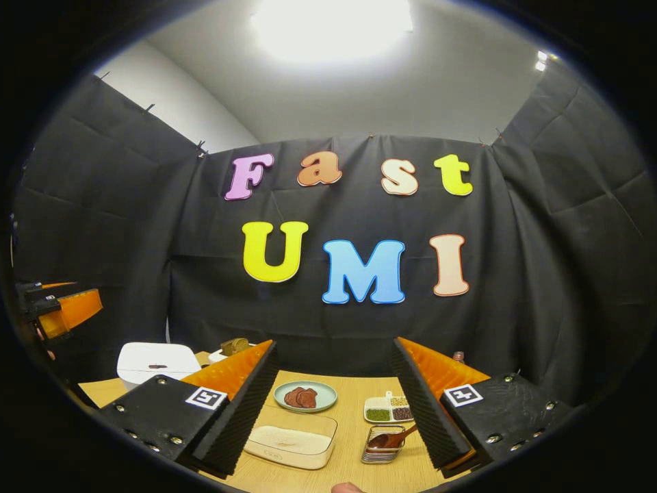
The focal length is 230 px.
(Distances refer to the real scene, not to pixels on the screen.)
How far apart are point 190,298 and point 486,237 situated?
151.2cm

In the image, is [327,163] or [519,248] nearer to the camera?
[519,248]

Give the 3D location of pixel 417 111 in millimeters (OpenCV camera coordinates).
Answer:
(877, -1541, 1672)

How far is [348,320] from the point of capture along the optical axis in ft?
2.865

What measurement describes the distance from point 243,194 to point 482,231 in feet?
4.039

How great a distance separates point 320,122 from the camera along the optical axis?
6.987 feet

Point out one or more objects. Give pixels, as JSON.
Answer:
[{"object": "metal chopstick holder", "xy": [376, 450]}, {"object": "wooden table", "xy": [345, 468]}, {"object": "cooker", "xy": [157, 362]}]

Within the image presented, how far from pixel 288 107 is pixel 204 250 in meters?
1.993

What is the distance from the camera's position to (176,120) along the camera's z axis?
1.316m

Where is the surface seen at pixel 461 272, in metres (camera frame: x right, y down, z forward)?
(0.578, 0.125, 0.827)

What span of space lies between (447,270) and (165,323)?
1.482m

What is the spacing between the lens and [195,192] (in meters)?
1.161

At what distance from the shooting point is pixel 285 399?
1.703 ft

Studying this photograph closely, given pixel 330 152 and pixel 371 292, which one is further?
pixel 330 152

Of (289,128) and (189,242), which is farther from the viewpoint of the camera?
(289,128)

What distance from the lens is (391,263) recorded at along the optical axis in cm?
90.3

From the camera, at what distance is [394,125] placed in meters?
1.971

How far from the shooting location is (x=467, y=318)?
761 mm
